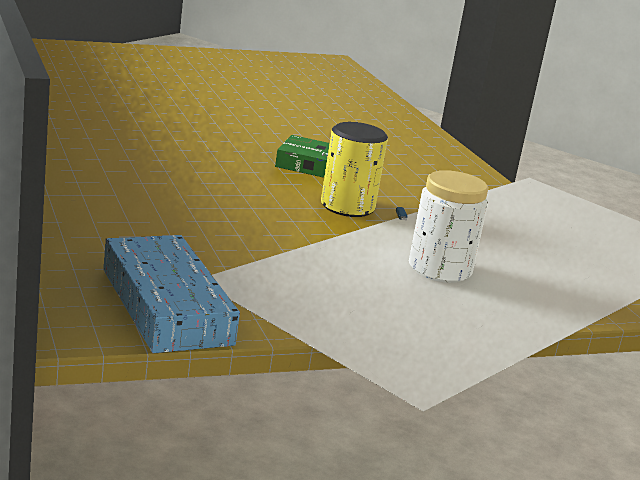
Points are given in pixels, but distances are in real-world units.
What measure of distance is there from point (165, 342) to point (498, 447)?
146.9cm

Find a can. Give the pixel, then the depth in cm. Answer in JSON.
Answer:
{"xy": [354, 169], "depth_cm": 144.0}

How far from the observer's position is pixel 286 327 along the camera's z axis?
3.807 feet

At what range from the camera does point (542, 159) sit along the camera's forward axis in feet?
14.212

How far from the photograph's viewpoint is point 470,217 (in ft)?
4.218

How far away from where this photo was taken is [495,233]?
58.68 inches

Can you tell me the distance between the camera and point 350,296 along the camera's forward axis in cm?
125.0

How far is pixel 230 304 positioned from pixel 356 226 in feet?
1.226

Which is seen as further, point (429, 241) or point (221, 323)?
point (429, 241)

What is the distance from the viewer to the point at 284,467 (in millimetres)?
2216

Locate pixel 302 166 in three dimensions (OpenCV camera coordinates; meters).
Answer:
(-0.025, -0.105, 1.594)

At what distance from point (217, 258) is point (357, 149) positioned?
256 mm

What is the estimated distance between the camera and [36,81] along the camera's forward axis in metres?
0.912

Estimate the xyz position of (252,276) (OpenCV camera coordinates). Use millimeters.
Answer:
(-76, 41, 1261)

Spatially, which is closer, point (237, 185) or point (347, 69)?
point (237, 185)

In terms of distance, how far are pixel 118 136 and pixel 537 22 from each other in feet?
4.754

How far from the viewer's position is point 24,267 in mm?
977

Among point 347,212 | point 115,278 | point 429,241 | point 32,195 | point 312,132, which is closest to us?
point 32,195

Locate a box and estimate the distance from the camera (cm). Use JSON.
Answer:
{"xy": [170, 293], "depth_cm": 110.8}
